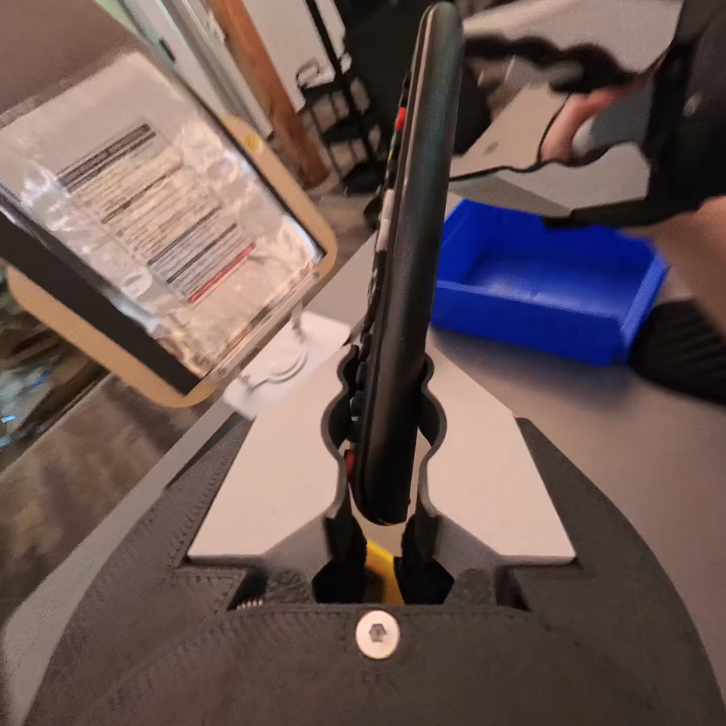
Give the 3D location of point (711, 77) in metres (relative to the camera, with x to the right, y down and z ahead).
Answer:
(0.158, -0.128, 0.161)

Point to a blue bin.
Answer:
(543, 293)

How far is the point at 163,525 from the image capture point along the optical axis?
71 mm

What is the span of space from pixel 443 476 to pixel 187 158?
1.739 ft

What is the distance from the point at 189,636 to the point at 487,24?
0.718 ft

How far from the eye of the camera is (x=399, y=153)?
12.1 centimetres

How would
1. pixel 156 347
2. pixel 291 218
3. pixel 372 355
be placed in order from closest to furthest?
1. pixel 372 355
2. pixel 156 347
3. pixel 291 218

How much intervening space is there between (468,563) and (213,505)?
0.051 metres

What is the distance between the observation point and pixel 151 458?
72.63 inches

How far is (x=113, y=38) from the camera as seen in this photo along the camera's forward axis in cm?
44.9

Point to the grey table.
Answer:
(614, 486)

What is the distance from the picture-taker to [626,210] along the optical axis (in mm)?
179

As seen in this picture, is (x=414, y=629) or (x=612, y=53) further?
(x=612, y=53)

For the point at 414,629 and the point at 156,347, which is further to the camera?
the point at 156,347

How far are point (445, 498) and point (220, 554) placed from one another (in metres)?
0.042

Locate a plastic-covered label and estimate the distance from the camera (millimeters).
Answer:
[142, 226], 453 millimeters

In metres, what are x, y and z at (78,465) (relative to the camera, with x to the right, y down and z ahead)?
(-1.521, 0.565, 2.077)

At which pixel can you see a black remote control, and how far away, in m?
[425, 189], 0.114 m

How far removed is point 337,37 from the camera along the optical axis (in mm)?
4596

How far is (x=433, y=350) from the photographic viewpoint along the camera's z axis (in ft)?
0.408

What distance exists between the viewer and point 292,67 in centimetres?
462.5
